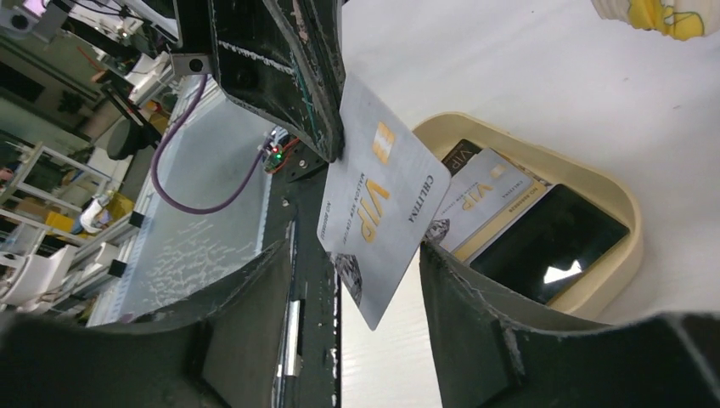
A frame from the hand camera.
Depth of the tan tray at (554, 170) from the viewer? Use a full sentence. The estimated depth of the tan tray from the camera is 25.0cm.
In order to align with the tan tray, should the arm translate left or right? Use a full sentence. Relative to the end effector, the tan tray falls on the right.
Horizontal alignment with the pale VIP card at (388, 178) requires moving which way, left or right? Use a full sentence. With the gripper as reference, the pale VIP card at (388, 178) sits to the right.
